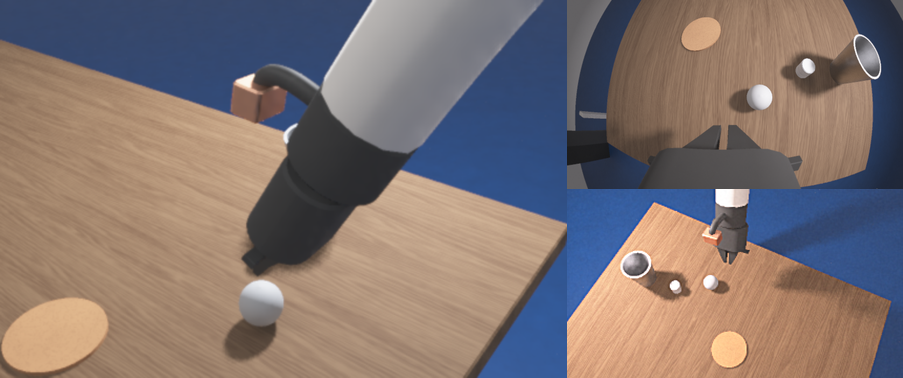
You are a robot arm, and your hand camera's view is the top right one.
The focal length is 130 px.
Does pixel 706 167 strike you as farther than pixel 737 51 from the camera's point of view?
No

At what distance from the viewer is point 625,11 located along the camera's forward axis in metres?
1.368

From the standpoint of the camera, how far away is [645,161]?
22.1 centimetres

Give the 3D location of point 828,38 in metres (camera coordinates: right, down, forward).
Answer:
(0.213, -0.127, 0.212)

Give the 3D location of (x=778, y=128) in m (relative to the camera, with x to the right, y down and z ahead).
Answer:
(0.075, 0.057, 0.202)

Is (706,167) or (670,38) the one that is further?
(670,38)

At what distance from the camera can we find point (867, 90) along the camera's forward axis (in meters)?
0.183

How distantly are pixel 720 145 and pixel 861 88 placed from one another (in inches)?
13.20

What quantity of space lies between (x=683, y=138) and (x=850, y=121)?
1.126 feet

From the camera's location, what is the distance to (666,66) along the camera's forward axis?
246 mm

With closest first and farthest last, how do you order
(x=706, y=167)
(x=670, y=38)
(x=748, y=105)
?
(x=706, y=167), (x=748, y=105), (x=670, y=38)

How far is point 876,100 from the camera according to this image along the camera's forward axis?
71.6cm

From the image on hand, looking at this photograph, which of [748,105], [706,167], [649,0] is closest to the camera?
[706,167]

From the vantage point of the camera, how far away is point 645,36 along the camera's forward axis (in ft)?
0.896

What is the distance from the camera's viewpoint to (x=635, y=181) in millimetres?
890

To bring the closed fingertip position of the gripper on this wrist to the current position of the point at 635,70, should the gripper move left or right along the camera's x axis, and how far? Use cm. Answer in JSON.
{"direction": "left", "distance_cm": 25.6}

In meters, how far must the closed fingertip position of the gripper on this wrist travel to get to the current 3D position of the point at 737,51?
0.163

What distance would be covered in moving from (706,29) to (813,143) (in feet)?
1.035

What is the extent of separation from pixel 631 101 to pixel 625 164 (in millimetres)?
1496

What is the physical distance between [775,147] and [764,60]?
0.517 feet

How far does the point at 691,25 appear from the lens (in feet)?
0.819

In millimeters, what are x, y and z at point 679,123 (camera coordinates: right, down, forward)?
(-108, 55, 224)

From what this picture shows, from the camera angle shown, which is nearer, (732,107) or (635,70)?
(732,107)

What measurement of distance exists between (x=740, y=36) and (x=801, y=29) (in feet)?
0.447

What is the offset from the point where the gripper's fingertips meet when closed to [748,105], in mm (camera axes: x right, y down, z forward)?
(31, -10, 102)

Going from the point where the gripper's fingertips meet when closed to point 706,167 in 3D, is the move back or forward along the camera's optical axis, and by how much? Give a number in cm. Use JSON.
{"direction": "back", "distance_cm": 6.8}

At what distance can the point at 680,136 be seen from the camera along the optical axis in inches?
8.65
